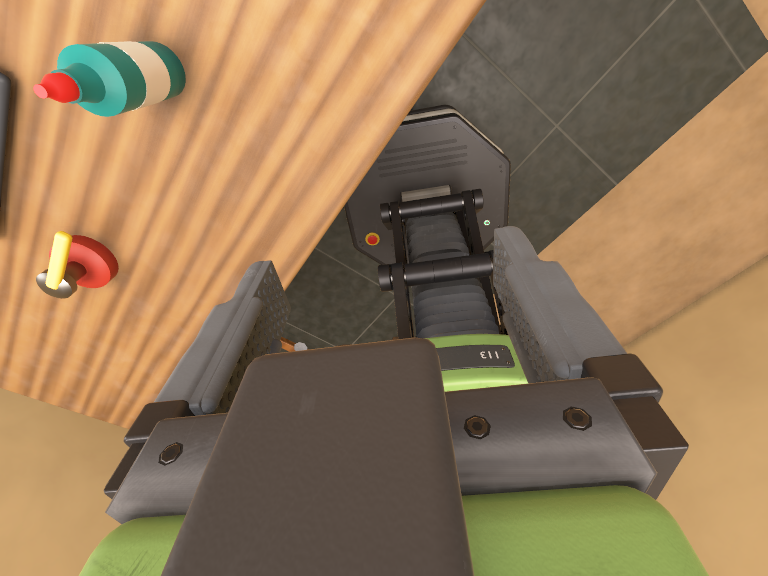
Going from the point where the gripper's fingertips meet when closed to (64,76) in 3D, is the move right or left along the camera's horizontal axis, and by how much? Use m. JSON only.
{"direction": "left", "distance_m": 0.271}

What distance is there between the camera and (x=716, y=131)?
122.3 cm

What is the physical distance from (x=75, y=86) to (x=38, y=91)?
0.028 meters

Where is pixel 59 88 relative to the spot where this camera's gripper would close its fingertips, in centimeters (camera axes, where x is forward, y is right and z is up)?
(13.6, -27.0, 15.8)

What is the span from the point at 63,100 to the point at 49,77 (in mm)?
17

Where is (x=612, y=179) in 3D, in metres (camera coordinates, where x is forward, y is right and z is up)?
(1.314, 0.849, 0.403)

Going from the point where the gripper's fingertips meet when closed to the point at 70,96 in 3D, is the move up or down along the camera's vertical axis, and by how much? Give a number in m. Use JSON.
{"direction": "up", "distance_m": 0.157}

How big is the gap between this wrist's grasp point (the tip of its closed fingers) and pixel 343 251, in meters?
1.360

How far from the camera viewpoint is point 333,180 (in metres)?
0.518

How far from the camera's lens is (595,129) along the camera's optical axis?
3.980 feet

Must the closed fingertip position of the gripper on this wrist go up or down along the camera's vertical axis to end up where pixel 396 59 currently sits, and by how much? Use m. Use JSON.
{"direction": "up", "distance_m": 0.271}

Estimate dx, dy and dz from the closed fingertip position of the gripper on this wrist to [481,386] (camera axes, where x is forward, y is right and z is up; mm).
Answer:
(253, 113, -122)

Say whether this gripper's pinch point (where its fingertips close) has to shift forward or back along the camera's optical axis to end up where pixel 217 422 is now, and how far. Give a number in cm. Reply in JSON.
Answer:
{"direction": "back", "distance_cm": 8.2}

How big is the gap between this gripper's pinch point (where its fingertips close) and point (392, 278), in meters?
0.492

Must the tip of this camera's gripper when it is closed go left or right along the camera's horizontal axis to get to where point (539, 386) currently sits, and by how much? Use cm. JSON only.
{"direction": "right", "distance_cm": 3.1}

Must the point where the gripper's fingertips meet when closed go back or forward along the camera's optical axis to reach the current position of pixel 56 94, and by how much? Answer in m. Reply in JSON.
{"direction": "forward", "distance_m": 0.136}

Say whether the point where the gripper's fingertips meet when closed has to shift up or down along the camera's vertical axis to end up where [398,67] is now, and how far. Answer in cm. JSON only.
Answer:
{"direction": "up", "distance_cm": 26.4}

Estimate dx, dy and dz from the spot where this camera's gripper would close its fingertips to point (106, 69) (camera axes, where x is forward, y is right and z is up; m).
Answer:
(0.169, -0.257, 0.194)

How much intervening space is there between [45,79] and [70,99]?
19 mm

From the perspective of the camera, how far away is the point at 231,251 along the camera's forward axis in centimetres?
58.9
